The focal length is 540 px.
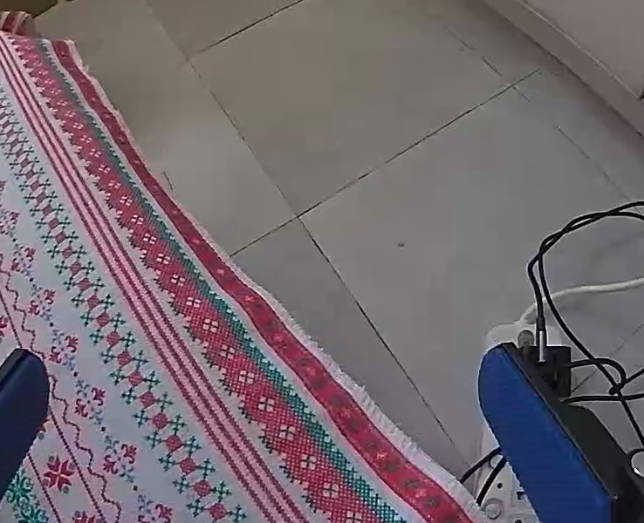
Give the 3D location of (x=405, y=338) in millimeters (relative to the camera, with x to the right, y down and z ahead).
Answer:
(77, 71, 490)

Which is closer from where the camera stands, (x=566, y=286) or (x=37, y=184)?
(x=37, y=184)

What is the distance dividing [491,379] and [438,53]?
60.0 cm

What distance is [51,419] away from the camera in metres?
0.220

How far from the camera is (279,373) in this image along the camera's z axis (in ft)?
0.750

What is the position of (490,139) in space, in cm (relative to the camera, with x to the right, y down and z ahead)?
(18.9, -13.1, 56.5)

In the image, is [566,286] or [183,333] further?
[566,286]

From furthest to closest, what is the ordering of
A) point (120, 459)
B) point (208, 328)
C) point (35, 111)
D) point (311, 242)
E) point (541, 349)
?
point (311, 242) > point (541, 349) > point (35, 111) > point (208, 328) > point (120, 459)

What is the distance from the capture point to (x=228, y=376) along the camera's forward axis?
0.727 feet

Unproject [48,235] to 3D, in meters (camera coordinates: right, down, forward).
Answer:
(-0.145, -0.011, 0.260)

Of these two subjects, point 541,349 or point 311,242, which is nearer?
point 541,349

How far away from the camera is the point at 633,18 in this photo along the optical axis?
40.0cm

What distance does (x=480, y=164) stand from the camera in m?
0.554

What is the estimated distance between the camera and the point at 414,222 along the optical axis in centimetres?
53.7

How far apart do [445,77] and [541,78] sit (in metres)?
0.121

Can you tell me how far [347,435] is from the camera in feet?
0.709

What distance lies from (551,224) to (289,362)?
38.3cm

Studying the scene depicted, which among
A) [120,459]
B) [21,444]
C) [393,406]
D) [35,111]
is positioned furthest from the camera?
[393,406]

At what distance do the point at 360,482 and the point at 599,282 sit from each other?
383mm

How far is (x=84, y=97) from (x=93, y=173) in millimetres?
88

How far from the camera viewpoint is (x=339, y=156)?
22.90 inches

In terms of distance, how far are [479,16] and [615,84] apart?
22.4cm

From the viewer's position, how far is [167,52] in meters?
0.691
